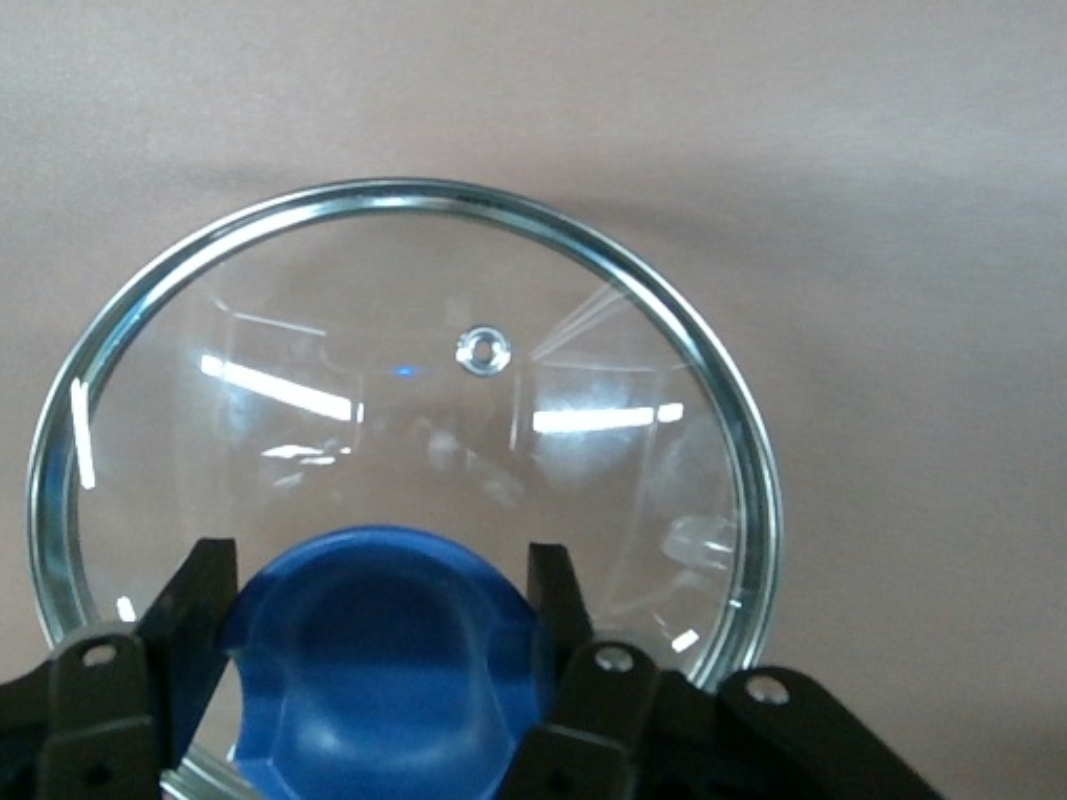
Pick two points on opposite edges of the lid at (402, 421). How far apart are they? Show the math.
Real span: about 15.9 cm
Endpoints: (50, 398), (766, 446)
Span in pixels = sqrt((766 - 50)^2 + (446 - 398)^2) = 718 px
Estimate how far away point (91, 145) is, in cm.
27.1
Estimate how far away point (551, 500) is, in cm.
26.9
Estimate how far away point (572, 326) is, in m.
0.261
